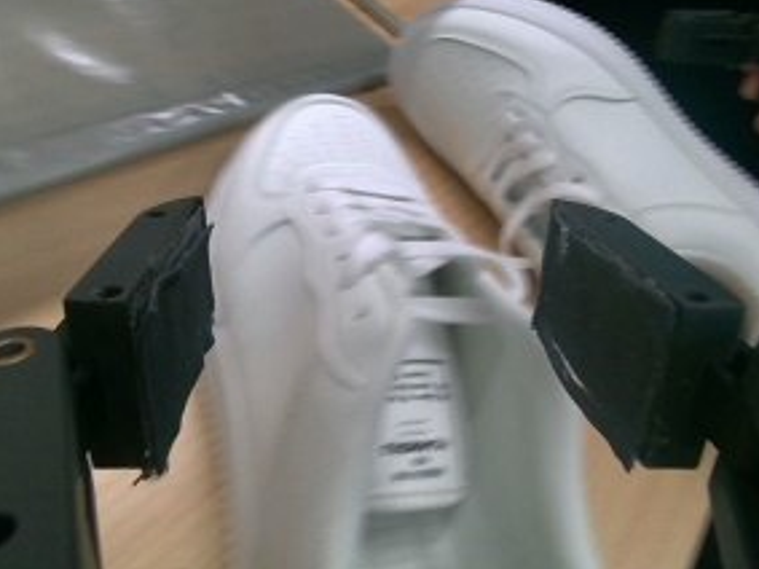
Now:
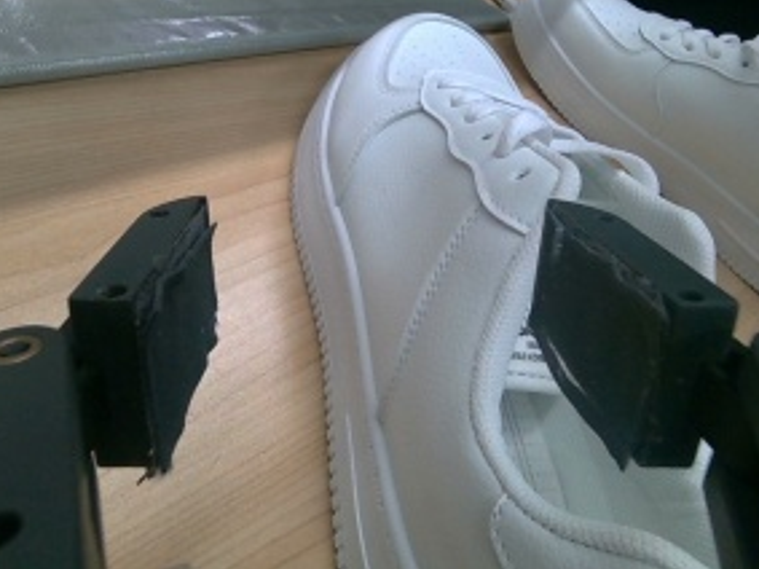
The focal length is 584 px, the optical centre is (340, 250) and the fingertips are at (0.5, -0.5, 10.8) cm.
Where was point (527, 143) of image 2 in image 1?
[374, 268]
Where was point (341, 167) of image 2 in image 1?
[225, 285]
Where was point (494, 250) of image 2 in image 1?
[336, 404]
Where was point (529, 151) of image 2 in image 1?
[373, 282]
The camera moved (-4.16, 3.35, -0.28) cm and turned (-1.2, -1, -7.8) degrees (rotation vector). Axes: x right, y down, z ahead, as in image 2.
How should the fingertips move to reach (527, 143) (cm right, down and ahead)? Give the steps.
In image 1: (374, 268)
Lens distortion: small
Corrected for the turn = (374, 268) rotated by (1.2, 1, 7.8) degrees = (382, 261)
Disparity in x = 382 - 527 = -145 px
Pixels from centre = 382 - 340 = 42 px
Depth = (focal length * move right - pixels from centre * move ahead) / disparity = (584 * (-4.16) - 42 * (-0.28)) / (-145) = (-2429.44 - (-11.76)) / (-145) = -2417.68 / (-145) = 16.7 cm
Right of the camera = (x - centre x) * depth / focal length = (527 - 340) * 16.7 / 584 = 5.3 cm
Down from the camera = (y - centre y) * depth / focal length = (143 - 250) * 16.7 / 584 = -3.1 cm
Offset = (right, down, depth) - fingertips = (5.3, -3.1, 16.7) - (0.5, -0.5, 10.8) = (4.8, -2.6, 5.9) cm
Between the fingers? no
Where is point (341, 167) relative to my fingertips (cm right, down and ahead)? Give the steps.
In image 1: (225, 285)
Lens distortion: small
Corrected for the turn = (225, 285) rotated by (1.2, 1, 7.8) degrees = (233, 258)
Disparity in x = 233 - 341 = -108 px
Pixels from centre = 233 - 340 = -107 px
Depth = (focal length * move right - pixels from centre * move ahead) / disparity = (584 * (-4.16) - (-107) * (-0.28)) / (-108) = (-2429.44 - 29.96) / (-108) = -2459.4 / (-108) = 22.8 cm
Right of the camera = (x - centre x) * depth / focal length = (341 - 340) * 22.8 / 584 = 0.0 cm
Down from the camera = (y - centre y) * depth / focal length = (167 - 250) * 22.8 / 584 = -3.2 cm
Offset = (right, down, depth) - fingertips = (0.0, -3.2, 22.8) - (0.5, -0.5, 10.8) = (-0.5, -2.7, 12.0) cm
Between the fingers? no
